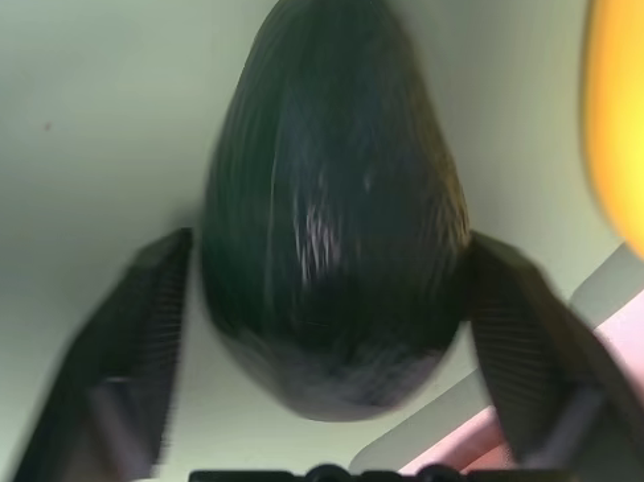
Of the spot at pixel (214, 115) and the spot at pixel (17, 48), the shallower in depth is the spot at pixel (17, 48).
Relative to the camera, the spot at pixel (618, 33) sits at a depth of 154 mm.
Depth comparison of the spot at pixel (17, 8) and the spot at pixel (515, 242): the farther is the spot at pixel (515, 242).
